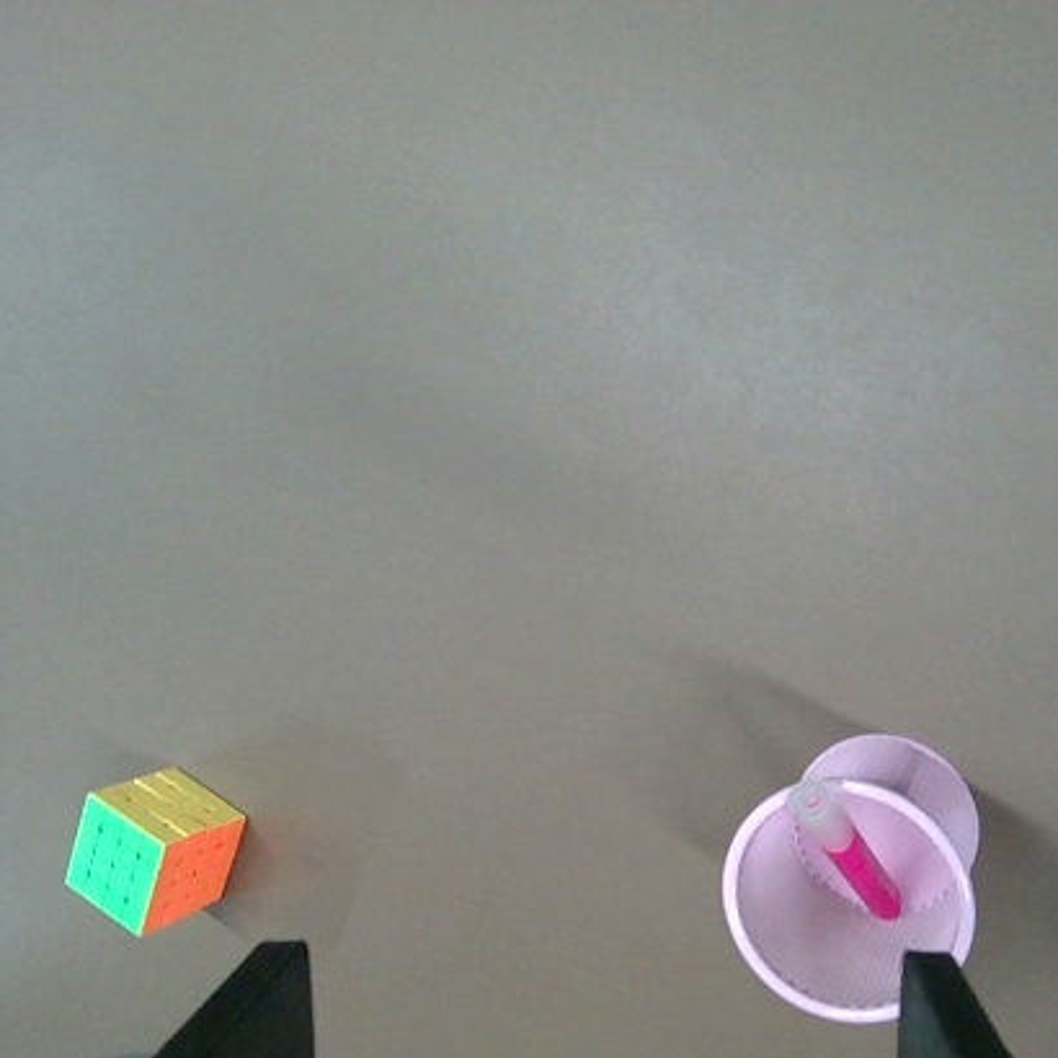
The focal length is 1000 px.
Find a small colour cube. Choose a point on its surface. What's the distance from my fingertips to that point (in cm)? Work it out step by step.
Where the fingertips would meet: pixel (605, 1008), depth ≈ 16.4 cm
Small colour cube: pixel (158, 852), depth ≈ 52.0 cm
Ahead = object depth - fingertip depth = 52.0 - 16.4 = 35.6 cm
Right of the fingertips ≈ -25.6 cm
Down from the fingertips ≈ 5.4 cm
Straight-line distance = √(ahead² + right² + down²) = √(35.6² + (-25.6)² + 5.4²) = 44.2 cm
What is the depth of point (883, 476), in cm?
42.7
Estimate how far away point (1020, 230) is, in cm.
39.8
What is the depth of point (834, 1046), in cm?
46.2
